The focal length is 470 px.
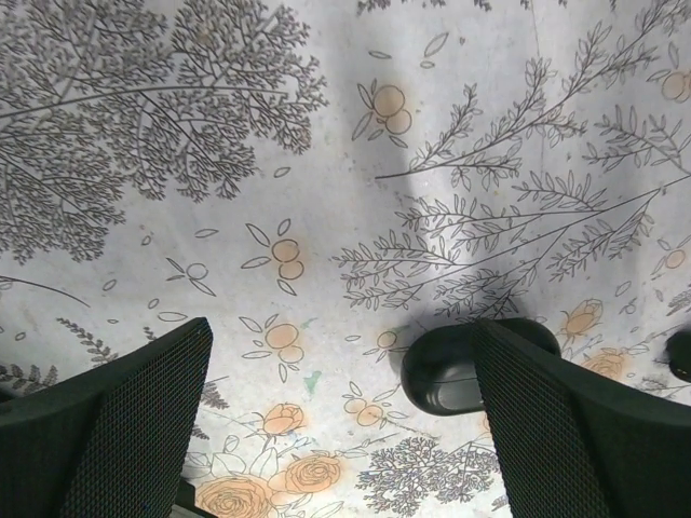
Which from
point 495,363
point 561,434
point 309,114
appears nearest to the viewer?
point 561,434

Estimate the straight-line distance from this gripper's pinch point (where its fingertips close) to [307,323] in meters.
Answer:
0.035

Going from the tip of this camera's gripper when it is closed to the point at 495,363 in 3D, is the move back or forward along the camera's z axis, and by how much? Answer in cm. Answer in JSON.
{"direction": "back", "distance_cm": 2.3}

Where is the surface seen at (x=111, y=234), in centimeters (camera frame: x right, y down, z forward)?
(-7.6, -0.8, 15.1)

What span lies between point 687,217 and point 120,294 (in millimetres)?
225

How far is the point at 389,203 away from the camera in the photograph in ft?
0.538

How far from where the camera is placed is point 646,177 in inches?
7.05

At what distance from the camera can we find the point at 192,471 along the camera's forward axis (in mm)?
204

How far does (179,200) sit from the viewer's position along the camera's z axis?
0.150 metres

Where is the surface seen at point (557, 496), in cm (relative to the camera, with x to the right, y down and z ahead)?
(4.2, 4.7, 8.9)

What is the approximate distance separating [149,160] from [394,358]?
0.121 metres

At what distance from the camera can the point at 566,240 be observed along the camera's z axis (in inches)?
7.30

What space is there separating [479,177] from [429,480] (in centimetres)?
16.2

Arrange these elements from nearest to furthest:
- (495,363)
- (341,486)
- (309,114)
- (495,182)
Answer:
(495,363) → (309,114) → (495,182) → (341,486)

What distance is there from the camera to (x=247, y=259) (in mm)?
164

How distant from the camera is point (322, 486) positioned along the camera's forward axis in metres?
0.225

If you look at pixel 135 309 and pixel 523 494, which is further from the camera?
pixel 135 309

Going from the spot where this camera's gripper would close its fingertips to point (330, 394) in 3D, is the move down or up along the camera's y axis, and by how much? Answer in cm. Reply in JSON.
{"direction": "down", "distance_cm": 3.8}

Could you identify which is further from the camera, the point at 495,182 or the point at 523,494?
the point at 495,182

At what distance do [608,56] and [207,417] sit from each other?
0.661 feet

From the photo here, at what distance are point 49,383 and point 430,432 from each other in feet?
0.535

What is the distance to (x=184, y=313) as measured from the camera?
16.9cm

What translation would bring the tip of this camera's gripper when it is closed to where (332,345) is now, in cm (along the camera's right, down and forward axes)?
(-0.5, 1.5, 3.8)

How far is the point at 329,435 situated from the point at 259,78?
0.153 m

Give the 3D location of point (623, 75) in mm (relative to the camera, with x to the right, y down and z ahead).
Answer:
(96, -63, 158)

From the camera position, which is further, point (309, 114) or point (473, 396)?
point (473, 396)

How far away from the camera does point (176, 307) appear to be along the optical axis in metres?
0.167
